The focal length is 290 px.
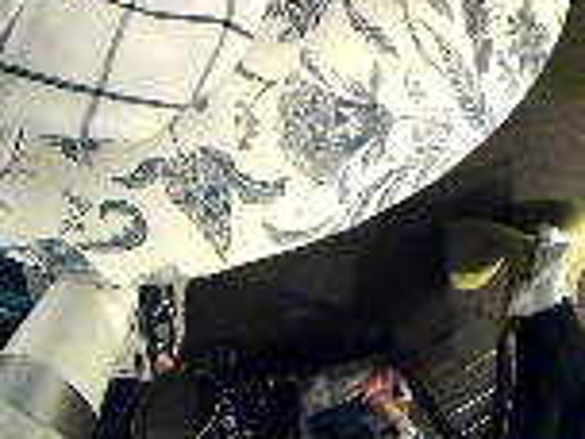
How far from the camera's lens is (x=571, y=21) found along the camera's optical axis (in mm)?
346

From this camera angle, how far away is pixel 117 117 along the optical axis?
0.143 m

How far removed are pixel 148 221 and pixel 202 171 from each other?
0.057m

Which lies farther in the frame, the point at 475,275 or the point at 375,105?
the point at 475,275

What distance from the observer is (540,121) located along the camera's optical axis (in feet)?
3.692

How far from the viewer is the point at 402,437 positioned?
1.032 m

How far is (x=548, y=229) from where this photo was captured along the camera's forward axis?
2.277ft

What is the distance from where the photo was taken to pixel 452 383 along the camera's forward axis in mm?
1772

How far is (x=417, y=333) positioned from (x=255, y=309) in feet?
3.085

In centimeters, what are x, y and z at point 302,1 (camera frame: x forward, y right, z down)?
(17.4, 0.1, -15.2)

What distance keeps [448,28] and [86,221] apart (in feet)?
1.073

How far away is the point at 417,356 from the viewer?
157.4 centimetres

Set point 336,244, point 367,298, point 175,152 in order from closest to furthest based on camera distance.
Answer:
point 175,152 < point 336,244 < point 367,298

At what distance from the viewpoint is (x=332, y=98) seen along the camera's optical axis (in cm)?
20.0

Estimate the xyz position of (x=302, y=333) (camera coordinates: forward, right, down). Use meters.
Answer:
(1.333, 0.034, 0.538)

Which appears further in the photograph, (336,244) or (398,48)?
(336,244)

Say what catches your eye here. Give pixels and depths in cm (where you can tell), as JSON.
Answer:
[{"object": "cloth", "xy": [98, 21]}, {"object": "table", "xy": [463, 40], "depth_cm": 19.3}]

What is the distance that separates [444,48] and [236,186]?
0.661 feet
